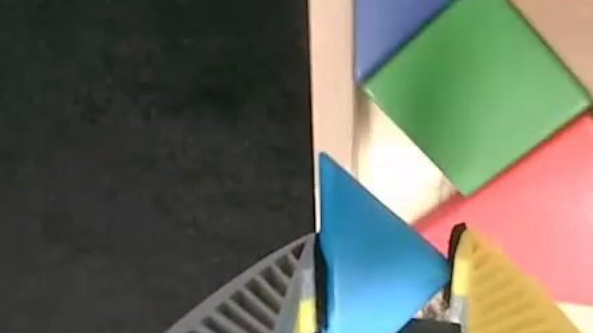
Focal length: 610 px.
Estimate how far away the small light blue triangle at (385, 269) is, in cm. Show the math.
Real size ~ 2.5 cm
Opposite edges: (318, 273), (448, 266)
Size in pixels = sqrt((448 - 318)**2 + (273 - 266)**2) = 130 px
Distance = focal length * real size / size in pixels = 610 * 2.5 / 130 = 11.7 cm
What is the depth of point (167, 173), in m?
0.168
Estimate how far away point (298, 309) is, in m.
0.108
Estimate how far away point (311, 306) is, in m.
0.114
